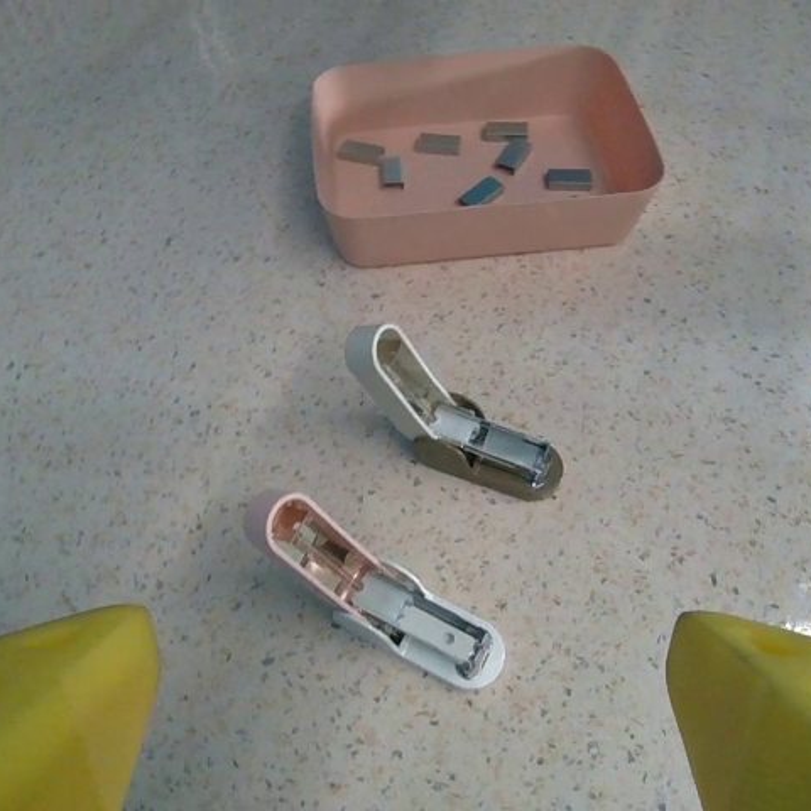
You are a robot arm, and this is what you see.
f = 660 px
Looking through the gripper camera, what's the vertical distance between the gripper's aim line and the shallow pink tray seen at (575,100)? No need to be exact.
I'd say 6 centimeters up.

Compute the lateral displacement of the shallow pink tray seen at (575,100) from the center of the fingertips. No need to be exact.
Estimate: 10 centimeters to the right.

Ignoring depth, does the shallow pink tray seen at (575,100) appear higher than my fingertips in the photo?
Yes.

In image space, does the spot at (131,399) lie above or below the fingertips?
The spot at (131,399) appears above the fingertips in the photo.

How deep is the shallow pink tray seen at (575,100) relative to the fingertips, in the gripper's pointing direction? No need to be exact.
39 centimeters or so.

